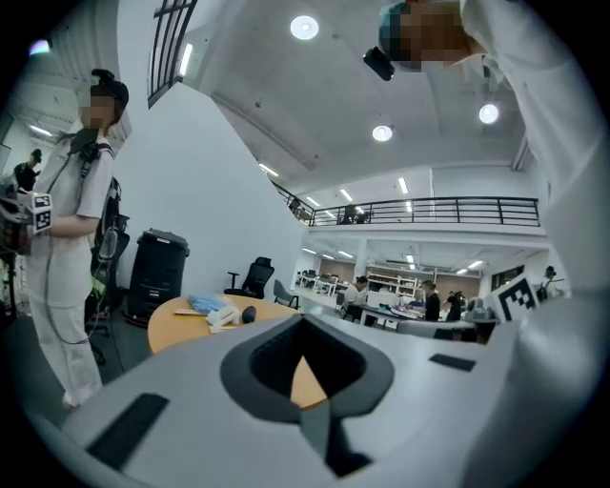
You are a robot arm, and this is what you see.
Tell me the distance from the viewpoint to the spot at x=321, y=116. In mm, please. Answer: 3473 mm
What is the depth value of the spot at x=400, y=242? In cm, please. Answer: 364.4 cm
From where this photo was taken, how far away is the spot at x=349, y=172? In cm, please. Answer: 480.0 cm
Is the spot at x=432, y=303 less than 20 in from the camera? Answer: Nope
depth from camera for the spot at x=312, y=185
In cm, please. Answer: 605.9 cm
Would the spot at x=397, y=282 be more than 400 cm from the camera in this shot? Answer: Yep
